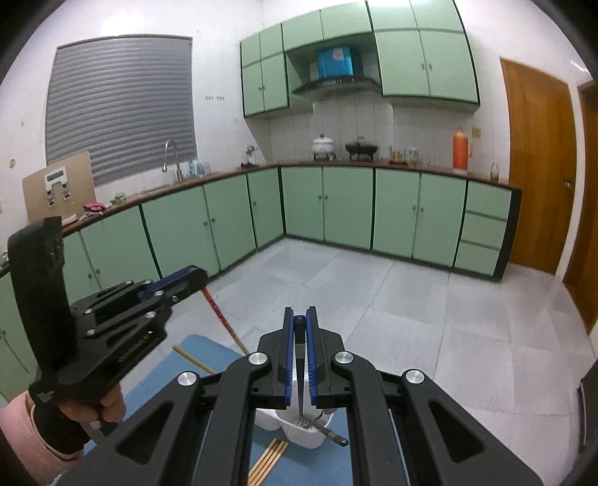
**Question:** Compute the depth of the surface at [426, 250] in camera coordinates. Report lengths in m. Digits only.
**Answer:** 1.65

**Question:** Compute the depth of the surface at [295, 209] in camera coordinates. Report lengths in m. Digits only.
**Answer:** 2.25

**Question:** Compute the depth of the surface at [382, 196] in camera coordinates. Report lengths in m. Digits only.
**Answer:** 1.70

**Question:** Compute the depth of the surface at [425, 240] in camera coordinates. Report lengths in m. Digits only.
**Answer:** 1.62

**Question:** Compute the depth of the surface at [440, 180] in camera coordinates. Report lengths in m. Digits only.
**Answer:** 1.37

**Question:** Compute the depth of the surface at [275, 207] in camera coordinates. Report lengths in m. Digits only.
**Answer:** 2.23

